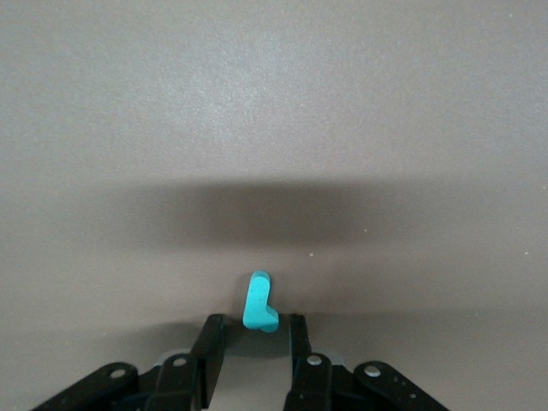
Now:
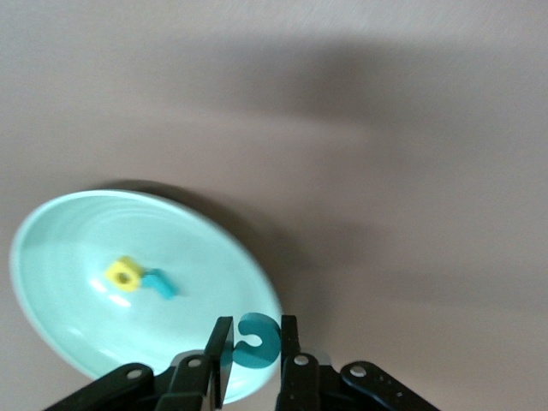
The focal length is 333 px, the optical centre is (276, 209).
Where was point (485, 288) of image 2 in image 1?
[114, 158]
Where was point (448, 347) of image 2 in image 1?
[117, 281]
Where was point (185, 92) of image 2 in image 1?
out of view
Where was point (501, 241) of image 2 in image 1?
[97, 73]
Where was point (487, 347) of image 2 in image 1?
[170, 265]
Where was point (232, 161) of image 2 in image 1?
out of view
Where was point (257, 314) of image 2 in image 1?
moved
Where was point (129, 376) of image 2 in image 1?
on the gripper
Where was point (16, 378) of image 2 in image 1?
out of view
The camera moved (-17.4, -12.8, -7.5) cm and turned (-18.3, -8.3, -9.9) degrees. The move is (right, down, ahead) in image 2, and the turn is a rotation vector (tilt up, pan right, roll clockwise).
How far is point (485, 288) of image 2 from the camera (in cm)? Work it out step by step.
Match in image 1: (114, 158)
Lens distortion: small
Without the rotation = (114, 158) rotated by (18.3, 8.3, 9.9) degrees = (176, 20)
Shift in x = 176 − 485 = -309 px
Pixels from centre = 176 − 276 = -100 px
Depth = (focal length × move right − pixels from centre × move ahead) ÷ shift = (333 × (-17.4) − (-100) × (-7.5)) ÷ (-309) = (-5794.2 − 750) ÷ (-309) = -6544.2 ÷ (-309) = 21.2 cm
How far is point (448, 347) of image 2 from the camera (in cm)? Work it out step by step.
Match in image 1: (117, 281)
Lens distortion: small
Without the rotation = (117, 281) rotated by (18.3, 8.3, 9.9) degrees = (173, 150)
Shift in x = 173 − 448 = -275 px
Pixels from centre = 173 − 276 = -103 px
Depth = (focal length × move right − pixels from centre × move ahead) ÷ shift = (333 × (-17.4) − (-103) × (-7.5)) ÷ (-275) = (-5794.2 − 772.5) ÷ (-275) = -6566.7 ÷ (-275) = 23.9 cm
